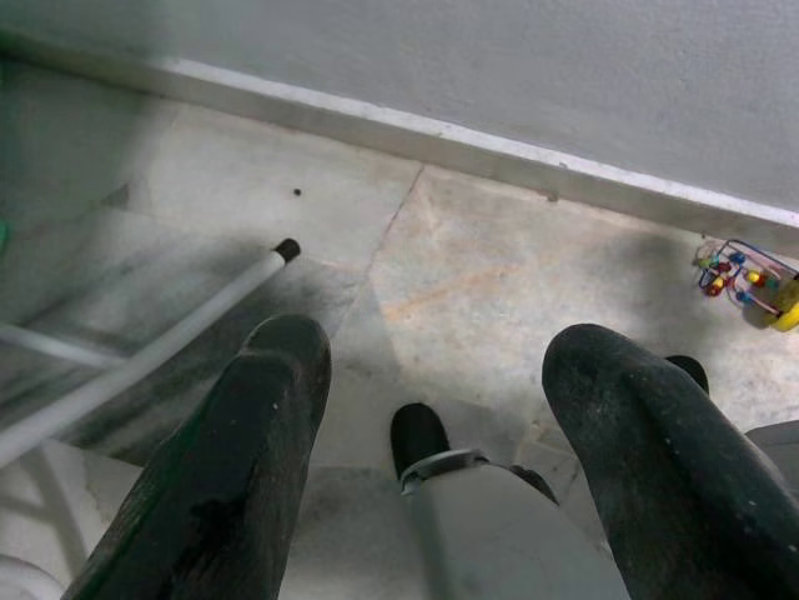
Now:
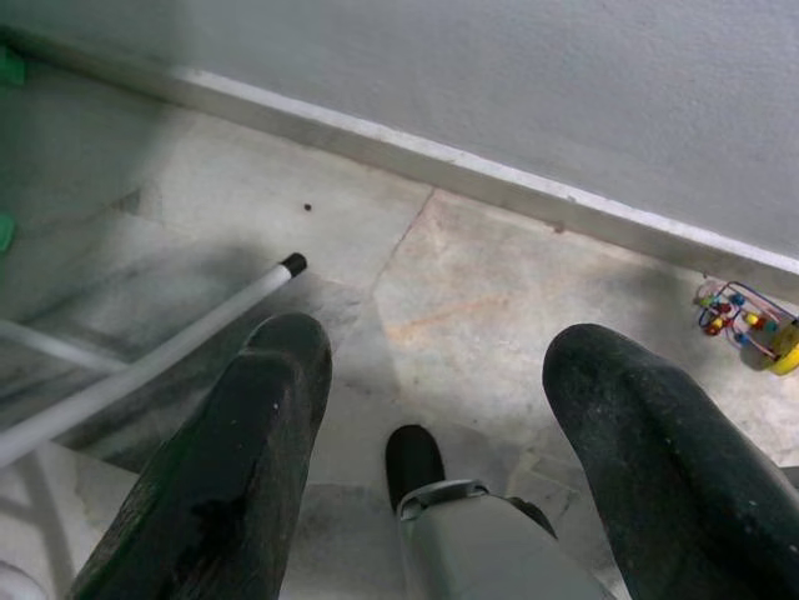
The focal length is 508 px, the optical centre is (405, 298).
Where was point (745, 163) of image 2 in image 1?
[738, 114]
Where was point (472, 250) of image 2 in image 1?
[466, 225]
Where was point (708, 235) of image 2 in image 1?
[704, 194]
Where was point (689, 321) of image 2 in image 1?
[689, 283]
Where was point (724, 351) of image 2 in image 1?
[726, 311]
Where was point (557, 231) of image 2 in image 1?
[550, 200]
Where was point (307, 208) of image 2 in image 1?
[297, 192]
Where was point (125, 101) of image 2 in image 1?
[107, 96]
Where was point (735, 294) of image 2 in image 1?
[735, 252]
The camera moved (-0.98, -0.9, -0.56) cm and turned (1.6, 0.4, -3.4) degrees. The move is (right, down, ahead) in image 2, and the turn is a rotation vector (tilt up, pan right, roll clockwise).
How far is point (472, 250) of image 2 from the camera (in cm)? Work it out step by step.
Same point in image 1: (466, 225)
Lens distortion: small
Corrected for the turn = (466, 225) rotated by (-1.6, -0.4, 3.4) degrees = (466, 243)
Parallax in y = 243 - 250 = -7 px, too small to triangulate
Estimated depth ≈ 69.2 cm
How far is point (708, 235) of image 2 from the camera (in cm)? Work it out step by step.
Same point in image 1: (704, 194)
Lens distortion: small
Corrected for the turn = (704, 194) rotated by (-1.6, -0.4, 3.4) degrees = (703, 227)
Parallax in y = 227 - 235 = -8 px, too small to triangulate
Estimated depth ≈ 59.3 cm
